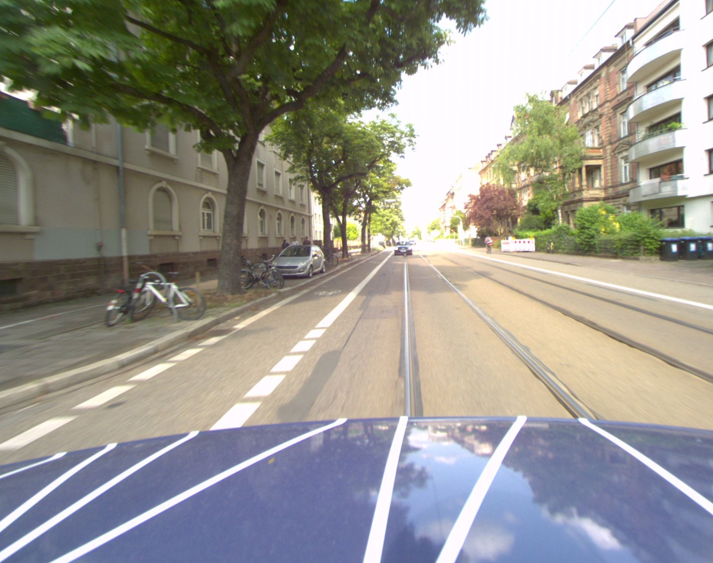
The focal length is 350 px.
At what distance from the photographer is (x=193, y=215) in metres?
15.8

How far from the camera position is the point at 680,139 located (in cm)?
1713

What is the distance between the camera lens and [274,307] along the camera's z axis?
10.00m

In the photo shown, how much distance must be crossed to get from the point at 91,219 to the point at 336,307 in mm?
7744

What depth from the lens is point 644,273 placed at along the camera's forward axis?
39.9 feet

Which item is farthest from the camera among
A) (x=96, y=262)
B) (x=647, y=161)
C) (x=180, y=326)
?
(x=647, y=161)

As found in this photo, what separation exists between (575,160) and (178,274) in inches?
1102

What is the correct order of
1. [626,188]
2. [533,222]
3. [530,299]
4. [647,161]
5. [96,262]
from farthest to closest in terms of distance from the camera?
1. [533,222]
2. [626,188]
3. [647,161]
4. [96,262]
5. [530,299]

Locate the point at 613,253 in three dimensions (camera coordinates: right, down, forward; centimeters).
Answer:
(1409, -144, 1726)

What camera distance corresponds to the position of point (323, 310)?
8981mm

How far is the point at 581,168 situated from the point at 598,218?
9314mm

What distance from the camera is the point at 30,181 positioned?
9.46m

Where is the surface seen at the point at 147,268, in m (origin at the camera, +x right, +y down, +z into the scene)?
(-7.06, -0.54, 13.24)

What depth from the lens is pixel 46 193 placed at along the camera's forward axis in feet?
32.2

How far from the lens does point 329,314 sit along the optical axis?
848cm

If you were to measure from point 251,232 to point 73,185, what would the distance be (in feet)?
35.8

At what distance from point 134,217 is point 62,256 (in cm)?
275

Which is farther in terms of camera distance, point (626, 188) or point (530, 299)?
point (626, 188)

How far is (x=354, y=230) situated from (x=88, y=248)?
66.2 meters

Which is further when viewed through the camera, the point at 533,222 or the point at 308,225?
the point at 533,222

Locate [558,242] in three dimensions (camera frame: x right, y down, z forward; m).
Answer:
(14.74, -2.78, 23.42)

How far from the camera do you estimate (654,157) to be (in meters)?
20.0

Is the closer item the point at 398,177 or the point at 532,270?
the point at 532,270
